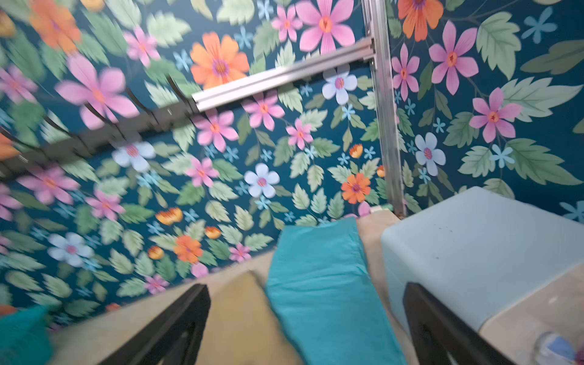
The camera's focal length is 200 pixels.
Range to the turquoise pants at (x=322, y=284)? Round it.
Estimated at 37 cm.
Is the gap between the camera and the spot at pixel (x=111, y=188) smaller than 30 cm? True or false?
False
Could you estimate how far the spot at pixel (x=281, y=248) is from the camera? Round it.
It's 50 cm away.
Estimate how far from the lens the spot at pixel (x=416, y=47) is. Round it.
Looks like 37 cm.
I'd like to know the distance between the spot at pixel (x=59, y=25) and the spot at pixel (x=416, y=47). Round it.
Around 64 cm, point to point.
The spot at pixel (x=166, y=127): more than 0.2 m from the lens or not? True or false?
True
